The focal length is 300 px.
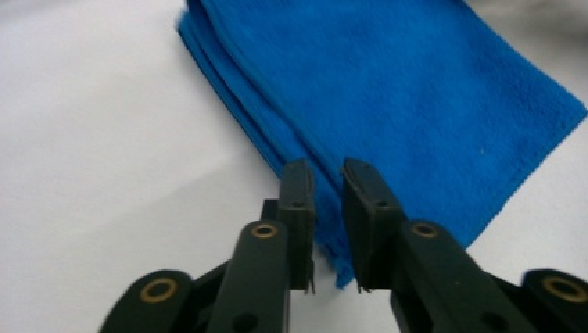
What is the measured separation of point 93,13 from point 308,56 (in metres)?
0.114

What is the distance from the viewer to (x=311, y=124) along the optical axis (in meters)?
0.124

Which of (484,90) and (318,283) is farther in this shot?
(484,90)

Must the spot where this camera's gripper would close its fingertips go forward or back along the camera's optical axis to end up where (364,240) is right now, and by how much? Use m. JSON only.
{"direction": "back", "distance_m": 0.037}

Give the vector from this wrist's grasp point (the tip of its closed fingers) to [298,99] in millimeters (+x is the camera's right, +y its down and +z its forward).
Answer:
(-8, -37, 17)

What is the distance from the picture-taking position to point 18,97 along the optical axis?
0.430 feet

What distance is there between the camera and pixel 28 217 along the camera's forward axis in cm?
11.4

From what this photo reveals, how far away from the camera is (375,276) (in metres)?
0.077

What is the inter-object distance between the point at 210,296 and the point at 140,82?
121mm

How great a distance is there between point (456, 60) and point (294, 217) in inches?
5.42

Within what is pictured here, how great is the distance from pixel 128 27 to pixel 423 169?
16.1 centimetres

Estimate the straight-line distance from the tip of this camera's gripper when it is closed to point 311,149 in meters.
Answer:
0.015

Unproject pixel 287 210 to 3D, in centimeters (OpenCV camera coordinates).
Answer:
(-0.2, 1.0, 7.3)

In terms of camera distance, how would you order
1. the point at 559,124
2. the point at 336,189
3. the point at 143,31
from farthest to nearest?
the point at 143,31, the point at 559,124, the point at 336,189

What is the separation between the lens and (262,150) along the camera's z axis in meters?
0.128

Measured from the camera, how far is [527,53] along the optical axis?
195mm

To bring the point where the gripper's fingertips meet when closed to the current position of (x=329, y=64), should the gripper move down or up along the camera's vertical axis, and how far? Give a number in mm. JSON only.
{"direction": "up", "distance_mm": 58}

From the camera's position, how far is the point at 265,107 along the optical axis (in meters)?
0.127

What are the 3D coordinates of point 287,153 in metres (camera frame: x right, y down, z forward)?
(-0.003, -0.005, 0.116)

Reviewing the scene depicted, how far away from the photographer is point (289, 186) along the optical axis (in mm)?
83

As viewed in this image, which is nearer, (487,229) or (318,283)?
(318,283)

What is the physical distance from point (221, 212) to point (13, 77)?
11.3cm

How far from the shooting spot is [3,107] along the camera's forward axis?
0.129m

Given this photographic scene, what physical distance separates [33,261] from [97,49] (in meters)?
0.100

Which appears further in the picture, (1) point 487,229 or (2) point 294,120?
(1) point 487,229

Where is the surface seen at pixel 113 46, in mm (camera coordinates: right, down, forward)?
(-90, -60, 148)

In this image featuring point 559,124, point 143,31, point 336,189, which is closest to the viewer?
point 336,189
